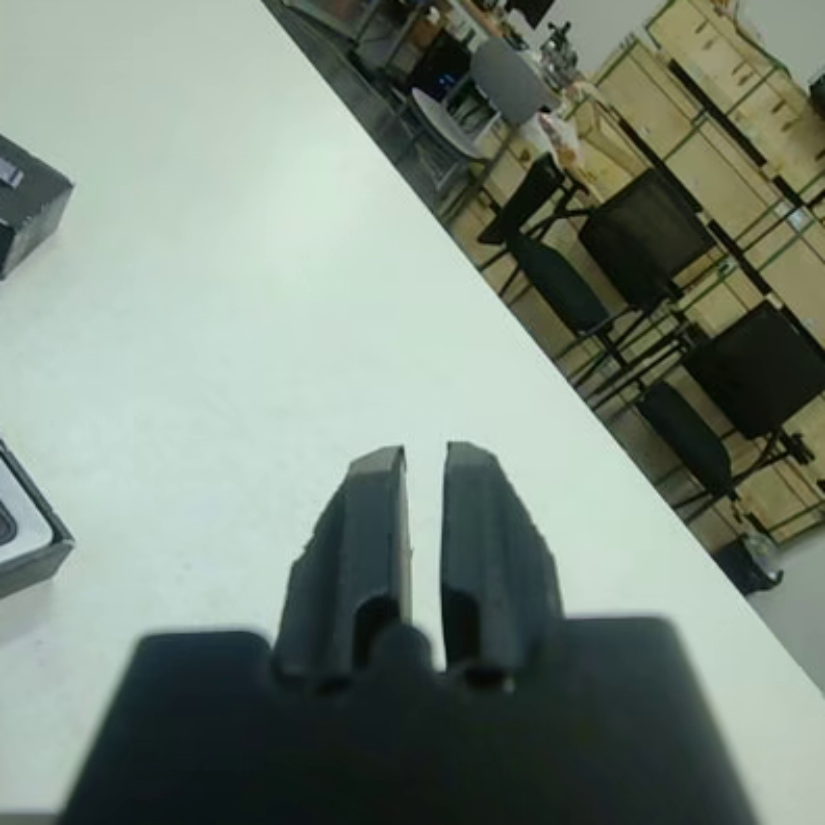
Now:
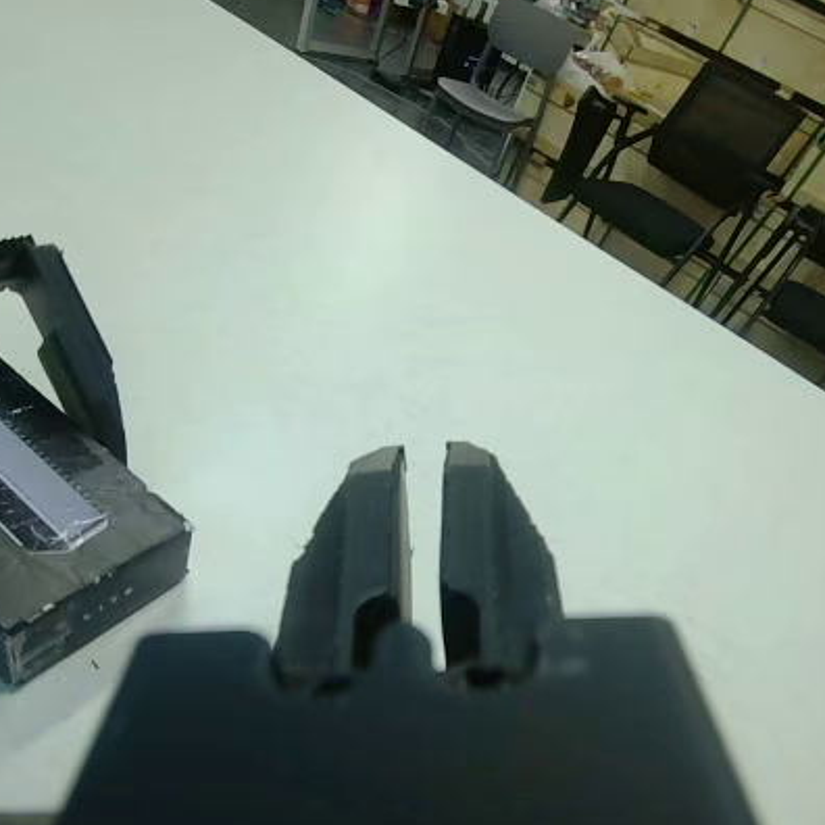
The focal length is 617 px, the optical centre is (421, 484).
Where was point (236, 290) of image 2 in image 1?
[179, 277]
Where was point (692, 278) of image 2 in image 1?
[587, 354]
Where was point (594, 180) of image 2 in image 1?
[528, 237]
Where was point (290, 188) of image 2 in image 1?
[254, 180]
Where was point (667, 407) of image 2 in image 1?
[542, 490]
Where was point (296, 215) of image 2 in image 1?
[254, 211]
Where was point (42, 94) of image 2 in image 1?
out of view
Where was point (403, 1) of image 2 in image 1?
out of view
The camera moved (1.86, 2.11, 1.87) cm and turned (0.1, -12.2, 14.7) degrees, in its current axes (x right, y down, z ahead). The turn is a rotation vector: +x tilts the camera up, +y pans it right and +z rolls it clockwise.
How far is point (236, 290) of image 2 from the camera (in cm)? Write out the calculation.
In image 1: (179, 277)
Lens distortion: small
Corrected for the turn = (179, 277) rotated by (-0.1, 12.2, -14.7) degrees = (279, 339)
Disparity in y = 339 − 290 = 49 px
Pixels from centre = 339 − 484 = -145 px
Depth = (focal length × move down − pixels from centre × move ahead) ÷ disparity = (617 × 2.11 − (-145) × 1.87) ÷ 49 = (1301.87 − (-271.15)) ÷ 49 = 1573.02 ÷ 49 = 32.1 cm
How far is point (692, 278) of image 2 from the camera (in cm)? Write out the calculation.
In image 1: (587, 354)
Lens distortion: small
Corrected for the turn = (587, 354) rotated by (-0.1, 12.2, -14.7) degrees = (694, 286)
Disparity in y = 286 − 278 = 8 px, too small to triangulate
Depth by eye ≈ 248.8 cm
